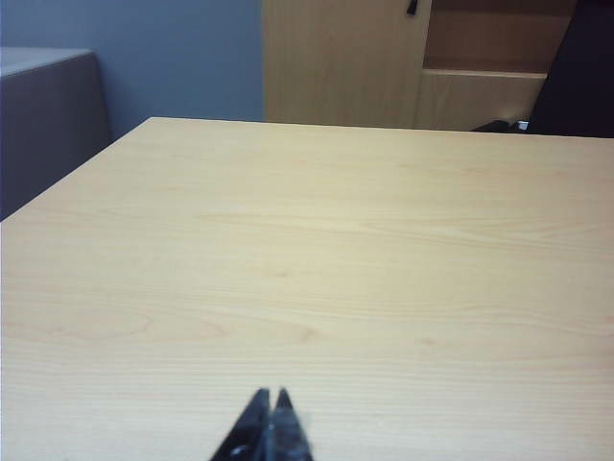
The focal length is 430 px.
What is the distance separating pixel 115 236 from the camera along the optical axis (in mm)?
471

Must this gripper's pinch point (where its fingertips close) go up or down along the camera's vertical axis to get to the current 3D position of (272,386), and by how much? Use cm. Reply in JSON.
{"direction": "down", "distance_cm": 6.9}

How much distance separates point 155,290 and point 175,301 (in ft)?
0.082

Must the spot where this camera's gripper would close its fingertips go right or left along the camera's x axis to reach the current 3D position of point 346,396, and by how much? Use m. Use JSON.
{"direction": "right", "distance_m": 0.031}

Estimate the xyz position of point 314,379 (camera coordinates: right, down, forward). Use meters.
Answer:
(-0.001, 0.104, 0.305)

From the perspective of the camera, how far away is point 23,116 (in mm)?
1696

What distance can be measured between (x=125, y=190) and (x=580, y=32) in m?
1.447

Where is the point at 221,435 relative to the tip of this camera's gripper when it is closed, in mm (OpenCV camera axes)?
(-48, 86, 171)

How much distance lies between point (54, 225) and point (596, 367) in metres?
0.537

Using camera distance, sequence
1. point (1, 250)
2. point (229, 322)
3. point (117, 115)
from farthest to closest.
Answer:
point (117, 115), point (1, 250), point (229, 322)

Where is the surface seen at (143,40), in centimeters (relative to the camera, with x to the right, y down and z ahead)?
(-81.3, -90.4, 207.5)

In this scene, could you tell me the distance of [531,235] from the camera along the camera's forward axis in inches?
19.84

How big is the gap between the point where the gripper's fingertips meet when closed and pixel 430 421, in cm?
21.8

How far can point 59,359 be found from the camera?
0.315 meters

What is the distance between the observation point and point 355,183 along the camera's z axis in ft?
2.051

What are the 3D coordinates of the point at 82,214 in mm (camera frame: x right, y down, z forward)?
(-274, -20, 515)

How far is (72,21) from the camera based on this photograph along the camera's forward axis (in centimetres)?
204.0

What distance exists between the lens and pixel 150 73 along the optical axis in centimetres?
214.9

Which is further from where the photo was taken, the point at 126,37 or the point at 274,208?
the point at 126,37

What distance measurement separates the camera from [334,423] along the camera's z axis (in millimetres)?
276

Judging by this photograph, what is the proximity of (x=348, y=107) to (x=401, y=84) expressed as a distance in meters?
0.197

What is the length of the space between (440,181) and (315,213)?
22.0 centimetres

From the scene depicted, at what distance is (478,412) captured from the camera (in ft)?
0.940

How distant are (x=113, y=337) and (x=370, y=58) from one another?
4.505 feet

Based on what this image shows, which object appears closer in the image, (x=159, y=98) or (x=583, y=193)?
(x=583, y=193)

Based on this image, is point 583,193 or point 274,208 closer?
point 274,208

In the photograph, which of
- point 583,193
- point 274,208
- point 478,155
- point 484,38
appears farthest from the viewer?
point 484,38
